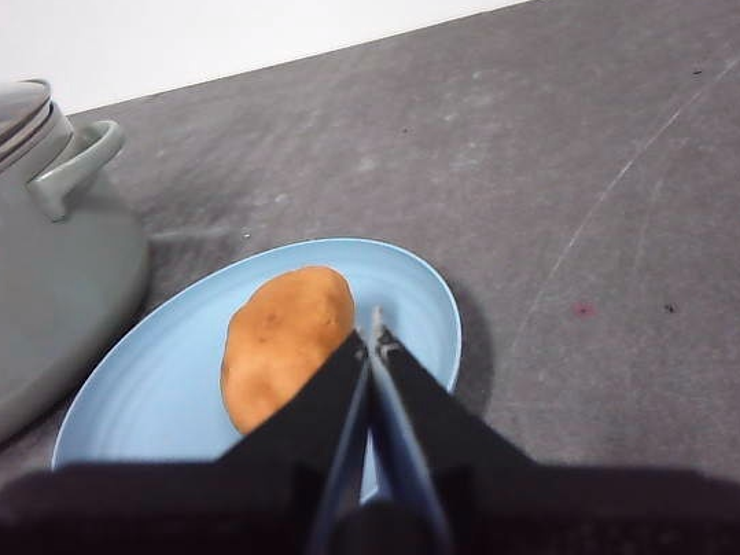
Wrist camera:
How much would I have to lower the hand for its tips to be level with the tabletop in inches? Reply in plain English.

The fingertips are 5.0 inches off the tabletop.

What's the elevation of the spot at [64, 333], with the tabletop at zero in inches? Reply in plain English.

The spot at [64, 333] is 1.9 inches above the tabletop.

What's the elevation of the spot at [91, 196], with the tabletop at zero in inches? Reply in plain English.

The spot at [91, 196] is 3.7 inches above the tabletop.

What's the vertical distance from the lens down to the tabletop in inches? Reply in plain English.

The camera is 8.5 inches above the tabletop.

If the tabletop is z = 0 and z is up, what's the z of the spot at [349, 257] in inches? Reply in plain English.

Relative to the tabletop, the height of the spot at [349, 257] is 0.7 inches.

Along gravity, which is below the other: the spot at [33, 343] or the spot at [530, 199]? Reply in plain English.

Of the spot at [33, 343] and the spot at [530, 199], the spot at [530, 199] is lower.

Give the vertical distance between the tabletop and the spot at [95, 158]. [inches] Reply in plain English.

The spot at [95, 158] is 4.7 inches above the tabletop.

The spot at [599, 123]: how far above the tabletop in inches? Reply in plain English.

Relative to the tabletop, the height of the spot at [599, 123] is 0.0 inches.

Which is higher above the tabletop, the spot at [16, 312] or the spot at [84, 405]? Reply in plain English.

Of the spot at [16, 312] and the spot at [84, 405], the spot at [16, 312] is higher.

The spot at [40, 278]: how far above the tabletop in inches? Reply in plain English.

The spot at [40, 278] is 3.1 inches above the tabletop.

